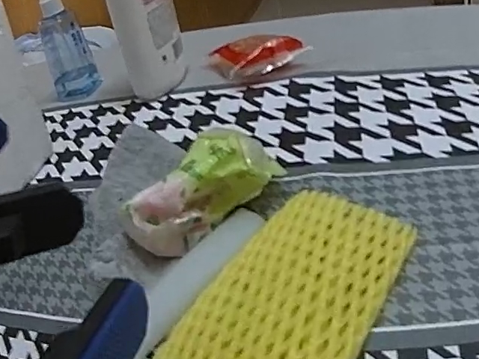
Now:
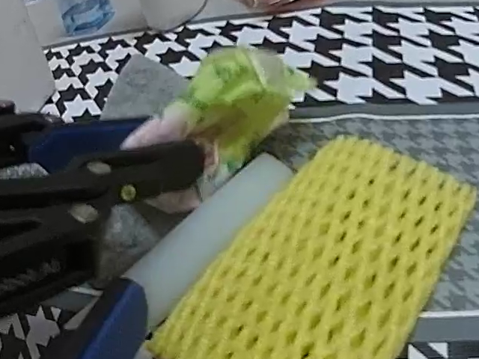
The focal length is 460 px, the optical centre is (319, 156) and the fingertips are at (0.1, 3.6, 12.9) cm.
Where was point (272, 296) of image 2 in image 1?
[252, 316]
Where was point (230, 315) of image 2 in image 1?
[219, 332]
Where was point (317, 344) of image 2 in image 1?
[290, 351]
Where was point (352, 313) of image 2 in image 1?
[317, 327]
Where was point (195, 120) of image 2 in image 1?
[192, 189]
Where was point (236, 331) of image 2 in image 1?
[225, 345]
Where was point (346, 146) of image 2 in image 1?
[309, 199]
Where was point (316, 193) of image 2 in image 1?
[285, 236]
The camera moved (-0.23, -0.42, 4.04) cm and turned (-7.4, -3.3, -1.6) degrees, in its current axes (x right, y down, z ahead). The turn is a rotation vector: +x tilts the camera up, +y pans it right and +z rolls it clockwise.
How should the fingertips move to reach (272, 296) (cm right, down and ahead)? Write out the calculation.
In image 1: (252, 316)
Lens distortion: too large to triangulate
Estimated depth ≈ 13.9 cm
Right of the camera ≈ -1.5 cm
Down from the camera ≈ 4.4 cm
From the fingertips = (right, down, depth) − fingertips = (-1.5, 4.4, 13.9) − (0.1, 3.6, 12.9) = (-1.6, 0.8, 1.0) cm
Between the fingers? maybe
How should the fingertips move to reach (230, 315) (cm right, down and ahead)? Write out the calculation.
In image 1: (219, 332)
Lens distortion: too large to triangulate
Estimated depth ≈ 13.6 cm
Right of the camera ≈ -2.8 cm
Down from the camera ≈ 5.0 cm
From the fingertips = (right, down, depth) − fingertips = (-2.8, 5.0, 13.6) − (0.1, 3.6, 12.9) = (-2.9, 1.4, 0.7) cm
Between the fingers? maybe
